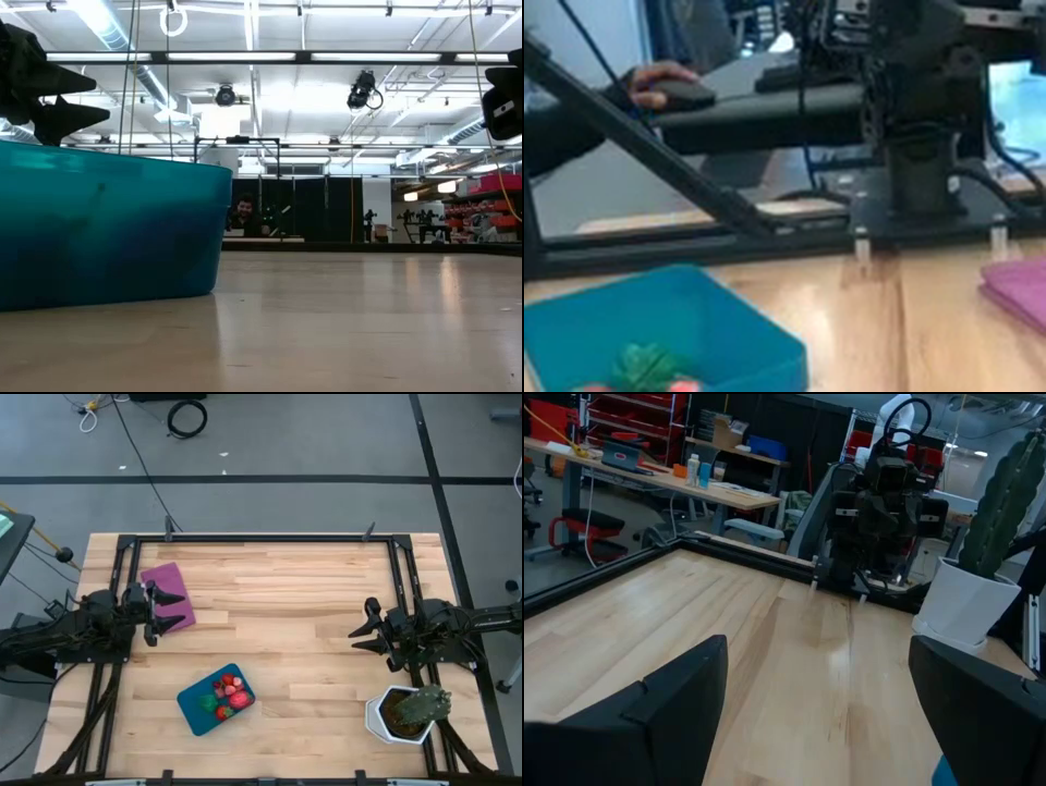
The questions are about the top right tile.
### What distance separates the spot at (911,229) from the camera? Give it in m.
Maybe 0.739 metres.

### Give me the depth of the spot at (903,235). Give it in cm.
That's 73.4 centimetres.

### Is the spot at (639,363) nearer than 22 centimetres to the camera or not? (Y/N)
N.

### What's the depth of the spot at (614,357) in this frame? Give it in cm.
55.0 centimetres or so.

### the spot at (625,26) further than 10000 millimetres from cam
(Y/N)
N.

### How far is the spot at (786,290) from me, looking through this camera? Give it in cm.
I'd say 69.5 centimetres.

